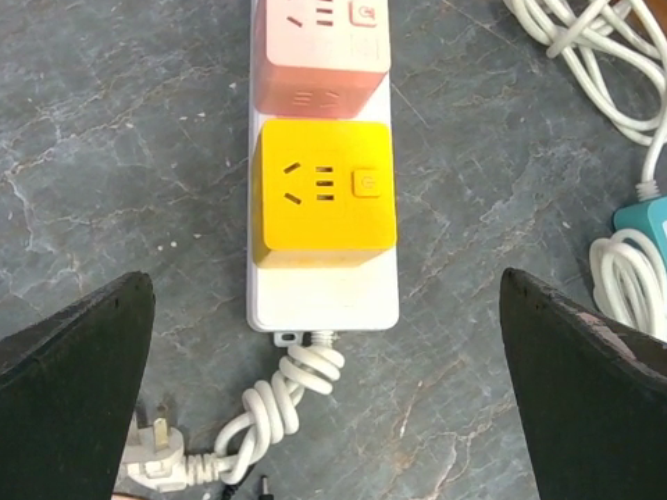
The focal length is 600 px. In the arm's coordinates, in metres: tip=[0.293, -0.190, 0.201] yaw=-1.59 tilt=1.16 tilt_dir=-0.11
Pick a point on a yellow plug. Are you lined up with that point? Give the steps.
Yellow plug: at (324, 189)
Where the gripper would land if it went straight down: (260, 331)
Error right in the picture: about 0.020 m
Error up in the picture: about 0.056 m
Picture right, in the arm's axes = (cos(yaw), sin(yaw)) = (cos(-1.59), sin(-1.59)) = (-0.019, -1.000)
Picture up, in the arm's axes = (-sin(yaw), cos(yaw)) = (1.000, -0.019)
Move = error right * picture right + error up * picture up = 0.020 * (-0.019, -1.000) + 0.056 * (1.000, -0.019) = (0.056, -0.021) m
New position = tip + move = (0.293, -0.190) + (0.056, -0.021) = (0.349, -0.211) m
Distance to move = sqrt(0.056^2 + (-0.021)^2) = 0.060 m
Lined up (within 0.02 m)? 0.060 >= 0.02, so no
